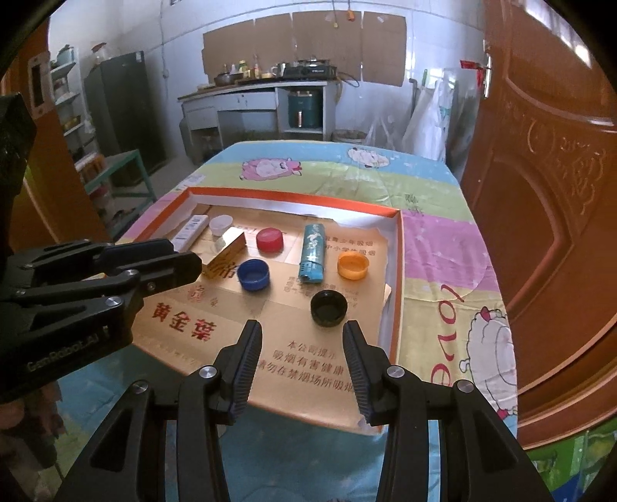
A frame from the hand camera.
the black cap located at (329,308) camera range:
19.1 centimeters
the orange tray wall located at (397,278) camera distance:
19.7 centimeters
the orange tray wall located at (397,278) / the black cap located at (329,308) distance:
6.6 centimeters
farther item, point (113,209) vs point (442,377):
Point (113,209)
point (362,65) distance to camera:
132.9 centimeters
